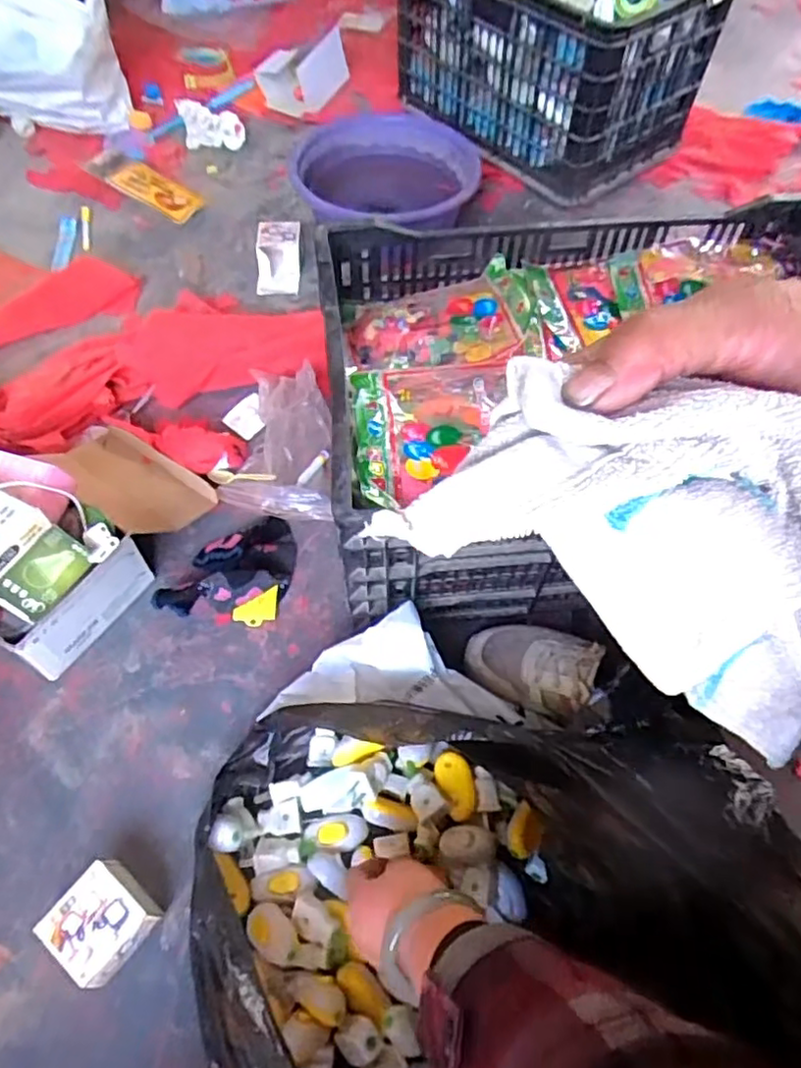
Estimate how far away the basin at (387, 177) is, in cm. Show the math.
Opposite edges: (292, 160), (480, 177)
True size ≈ 30.5 cm
Apparent size = √((480 − 292)² + (177 − 160)²) = 189 px
Focal length ≈ 650 px
Distance from the camera = focal length × true size / apparent size = 650 × 30.5 / 189 = 104.9 cm
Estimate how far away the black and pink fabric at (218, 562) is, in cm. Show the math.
Opposite edges: (154, 592), (289, 586)
True size ≈ 15.3 cm
Apparent size = √((289 − 154)² + (592 − 586)²) = 135 px
Distance from the camera = focal length × true size / apparent size = 650 × 15.3 / 135 = 73.7 cm
